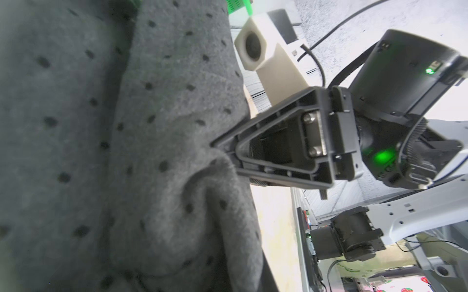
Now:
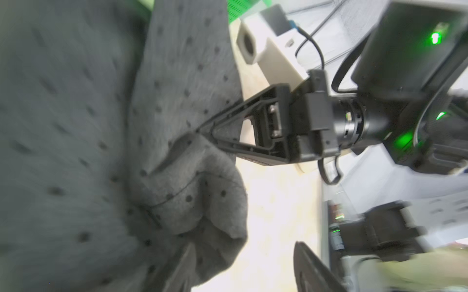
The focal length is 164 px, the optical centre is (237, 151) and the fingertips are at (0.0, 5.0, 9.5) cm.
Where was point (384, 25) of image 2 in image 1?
[382, 50]
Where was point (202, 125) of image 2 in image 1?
[217, 141]
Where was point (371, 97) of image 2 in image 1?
[362, 117]
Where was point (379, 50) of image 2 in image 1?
[377, 74]
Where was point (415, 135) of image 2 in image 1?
[399, 156]
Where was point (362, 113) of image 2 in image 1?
[359, 132]
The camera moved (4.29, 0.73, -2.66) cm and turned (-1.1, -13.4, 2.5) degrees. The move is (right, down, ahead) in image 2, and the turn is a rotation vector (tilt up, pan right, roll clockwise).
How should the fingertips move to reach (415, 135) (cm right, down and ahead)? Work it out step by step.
Same point in image 1: (399, 156)
Lens distortion: small
With the camera's turn undone = (399, 156) rotated by (1.1, 13.4, -2.5) degrees = (500, 143)
Shift in x = 500 - 415 = 85 px
Pixels from centre = 500 - 237 = 263 px
Depth = (focal length × move right - pixels from centre × move ahead) / shift = (164 × 4.29 - 263 × (-2.66)) / 85 = (703.56 - (-699.58)) / 85 = 1403.14 / 85 = 16.5 cm
Right of the camera = (x - centre x) × depth / focal length = (415 - 237) × 16.5 / 164 = 17.9 cm
Down from the camera = (y - centre y) × depth / focal length = (135 - 151) × 16.5 / 164 = -1.6 cm
From the fingertips = (right, down, depth) - fingertips = (17.9, -1.6, 16.5) - (0.0, 5.0, 9.5) = (17.9, -6.6, 7.0) cm
If I closed now, would that point be between the fingertips? no
